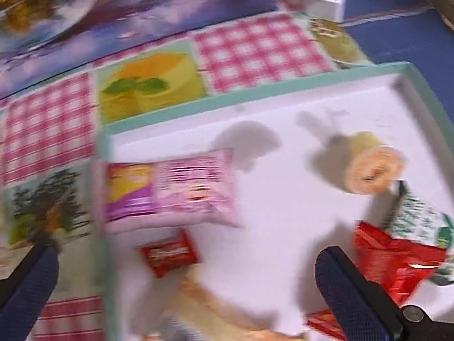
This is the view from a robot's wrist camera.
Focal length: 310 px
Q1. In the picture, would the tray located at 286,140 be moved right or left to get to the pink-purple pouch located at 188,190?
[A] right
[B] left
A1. B

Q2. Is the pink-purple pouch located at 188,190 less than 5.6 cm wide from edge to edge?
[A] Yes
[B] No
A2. A

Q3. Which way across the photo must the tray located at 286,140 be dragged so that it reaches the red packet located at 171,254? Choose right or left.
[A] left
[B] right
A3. A

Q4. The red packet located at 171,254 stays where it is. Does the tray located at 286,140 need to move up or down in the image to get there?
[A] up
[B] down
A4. B

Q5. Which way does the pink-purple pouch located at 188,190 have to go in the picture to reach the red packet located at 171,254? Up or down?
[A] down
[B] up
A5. A

